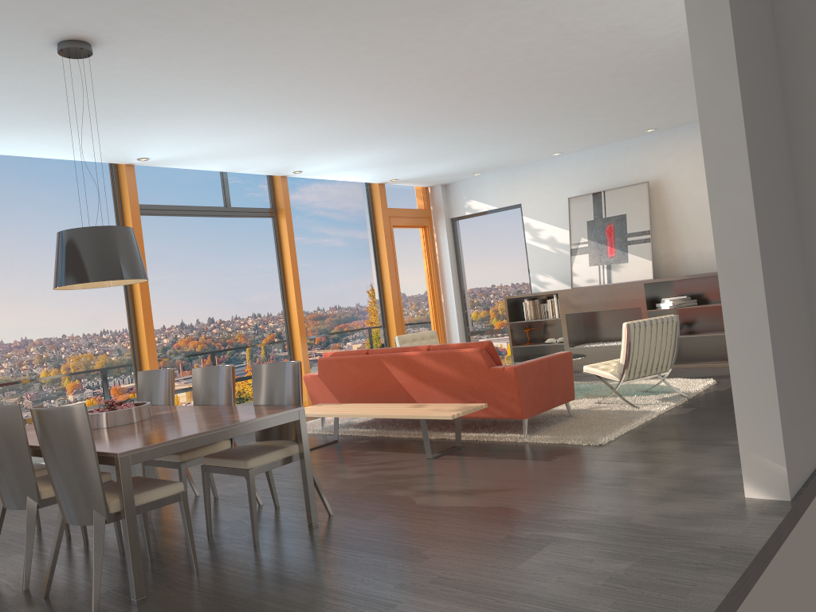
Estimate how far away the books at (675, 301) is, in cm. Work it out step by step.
Edges: (661, 300), (692, 300)
True span ≈ 40.3 cm
Span in pixels = 692 - 661 = 31 px
Focal length ≈ 710 px
Distance from the camera = focal length · true span / span in pixels = 710 · 40.3 / 31 = 923.0 cm
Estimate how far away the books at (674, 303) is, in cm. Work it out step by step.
Edges: (655, 304), (696, 300)
True span ≈ 53.7 cm
Span in pixels = √((696 - 655)² + (304 - 300)²) = 41 px
Distance from the camera = focal length · true span / span in pixels = 710 · 53.7 / 41 = 929.9 cm
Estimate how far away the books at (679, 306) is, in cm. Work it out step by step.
Edges: (656, 307), (697, 304)
True span ≈ 52.3 cm
Span in pixels = √((697 - 656)² + (307 - 304)²) = 41 px
Distance from the camera = focal length · true span / span in pixels = 710 · 52.3 / 41 = 905.7 cm
